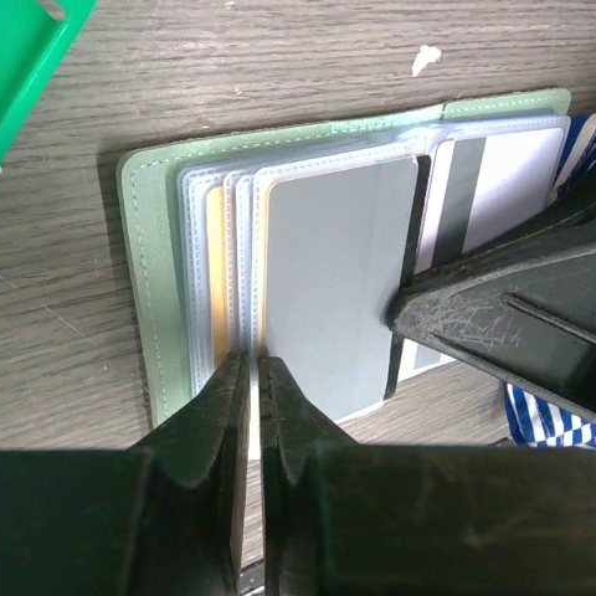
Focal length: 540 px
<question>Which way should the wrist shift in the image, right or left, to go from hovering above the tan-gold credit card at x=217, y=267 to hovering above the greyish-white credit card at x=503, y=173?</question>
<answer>Right.</answer>
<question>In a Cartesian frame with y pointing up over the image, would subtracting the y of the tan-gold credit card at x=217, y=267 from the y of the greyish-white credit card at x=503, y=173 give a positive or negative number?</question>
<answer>Positive.</answer>
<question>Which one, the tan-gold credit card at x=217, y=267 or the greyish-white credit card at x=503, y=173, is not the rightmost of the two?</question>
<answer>The tan-gold credit card.</answer>
